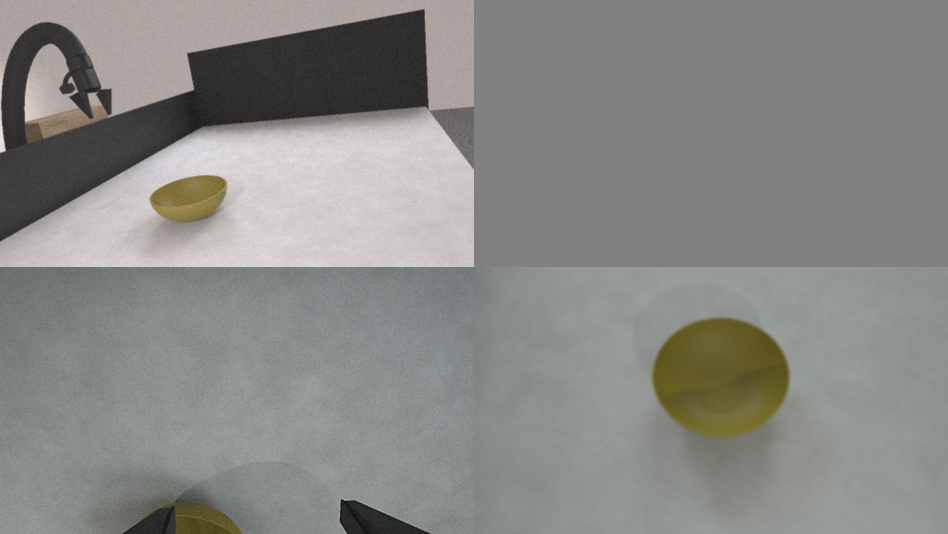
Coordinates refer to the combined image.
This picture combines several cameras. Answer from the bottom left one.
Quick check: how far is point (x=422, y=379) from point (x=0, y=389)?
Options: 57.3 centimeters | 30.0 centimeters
57.3 centimeters
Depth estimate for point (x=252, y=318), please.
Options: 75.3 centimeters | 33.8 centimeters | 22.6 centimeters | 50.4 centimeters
33.8 centimeters
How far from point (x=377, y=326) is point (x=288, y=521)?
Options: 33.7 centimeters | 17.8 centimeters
33.7 centimeters
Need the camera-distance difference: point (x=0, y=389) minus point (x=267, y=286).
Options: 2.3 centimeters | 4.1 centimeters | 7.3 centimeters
7.3 centimeters
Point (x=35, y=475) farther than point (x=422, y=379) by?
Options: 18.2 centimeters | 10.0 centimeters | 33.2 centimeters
10.0 centimeters
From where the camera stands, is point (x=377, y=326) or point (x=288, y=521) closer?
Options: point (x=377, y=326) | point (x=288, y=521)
point (x=377, y=326)
